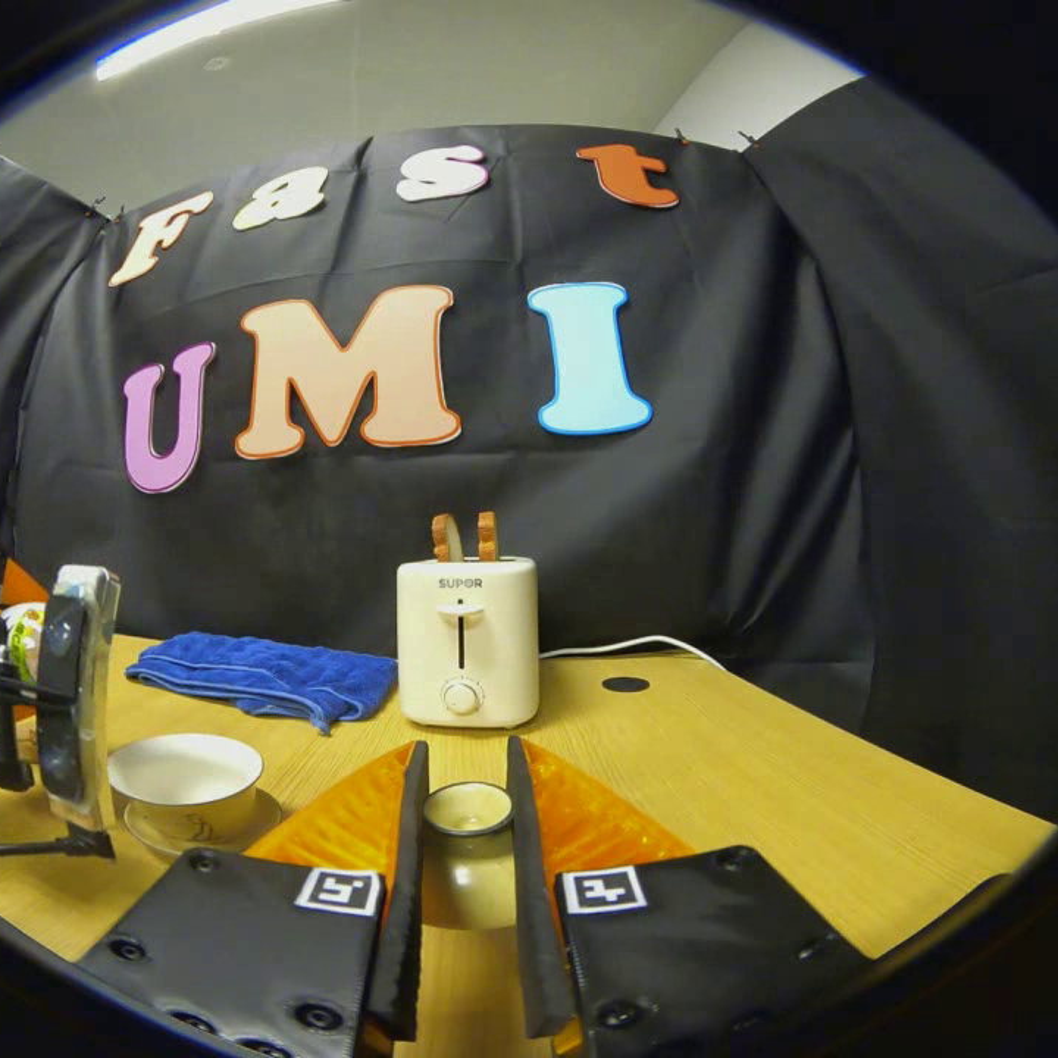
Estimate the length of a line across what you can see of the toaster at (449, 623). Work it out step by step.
True size ~ 13.3 cm
Opposite edges: (395, 625), (538, 620)
Size in the image = sqrt((538 - 395)**2 + (625 - 620)**2) = 143 px
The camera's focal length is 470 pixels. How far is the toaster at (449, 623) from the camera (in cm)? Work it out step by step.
Distance from the camera = focal length * true size / size in the image = 470 * 13.3 / 143 = 43.7 cm
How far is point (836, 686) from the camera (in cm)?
54.5
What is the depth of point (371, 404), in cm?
74.5
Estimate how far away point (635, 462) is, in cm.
67.1
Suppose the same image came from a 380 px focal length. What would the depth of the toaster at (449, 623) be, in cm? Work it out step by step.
Distance from the camera = focal length * true size / size in the image = 380 * 13.3 / 143 = 35.3 cm
